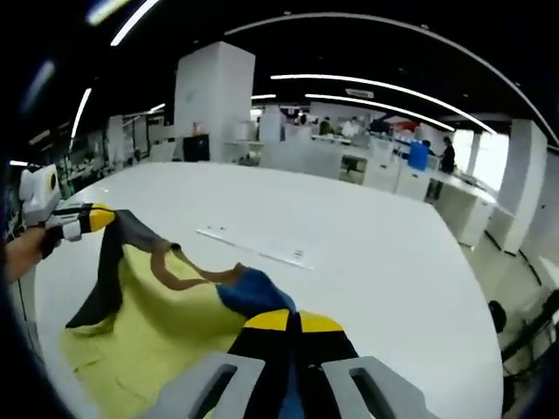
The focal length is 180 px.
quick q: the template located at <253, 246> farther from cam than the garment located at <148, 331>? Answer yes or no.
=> yes
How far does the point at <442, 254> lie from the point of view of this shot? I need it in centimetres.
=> around 37.5 centimetres
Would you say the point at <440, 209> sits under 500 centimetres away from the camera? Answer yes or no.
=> yes
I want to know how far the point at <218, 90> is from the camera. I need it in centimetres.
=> around 207.9 centimetres
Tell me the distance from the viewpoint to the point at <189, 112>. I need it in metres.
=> around 2.252 metres
